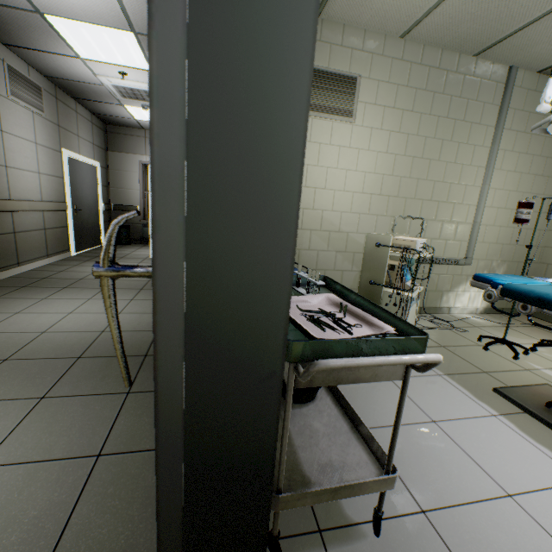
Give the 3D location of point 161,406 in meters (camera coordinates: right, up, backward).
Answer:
(-0.25, -0.29, -0.61)

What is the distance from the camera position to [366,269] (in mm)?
2459

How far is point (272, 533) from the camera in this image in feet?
3.37

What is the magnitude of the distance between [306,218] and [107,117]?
6.81 meters

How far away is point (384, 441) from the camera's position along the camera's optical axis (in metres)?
1.64

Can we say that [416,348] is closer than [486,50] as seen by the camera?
Yes

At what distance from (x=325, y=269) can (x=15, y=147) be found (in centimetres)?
510

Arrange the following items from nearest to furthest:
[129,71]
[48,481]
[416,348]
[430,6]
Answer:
1. [416,348]
2. [48,481]
3. [430,6]
4. [129,71]

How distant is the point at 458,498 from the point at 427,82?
13.2ft

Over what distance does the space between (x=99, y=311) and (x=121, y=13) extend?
11.0 ft

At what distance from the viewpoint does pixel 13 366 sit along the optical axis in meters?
2.06

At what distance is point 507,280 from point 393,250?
913 millimetres

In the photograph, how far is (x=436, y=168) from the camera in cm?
359

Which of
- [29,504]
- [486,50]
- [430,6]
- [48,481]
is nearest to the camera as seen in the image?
[29,504]

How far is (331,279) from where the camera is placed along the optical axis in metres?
1.70

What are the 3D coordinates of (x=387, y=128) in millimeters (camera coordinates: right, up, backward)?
(1348, 1785, -3330)

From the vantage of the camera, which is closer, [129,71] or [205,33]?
[205,33]

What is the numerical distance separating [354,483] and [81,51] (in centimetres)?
581

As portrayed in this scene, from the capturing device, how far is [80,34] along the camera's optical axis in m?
3.54

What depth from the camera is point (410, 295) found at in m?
2.33

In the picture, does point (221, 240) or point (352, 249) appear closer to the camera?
point (221, 240)

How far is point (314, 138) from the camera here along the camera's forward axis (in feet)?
10.4

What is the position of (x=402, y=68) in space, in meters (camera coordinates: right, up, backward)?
(1.47, 2.41, -3.21)
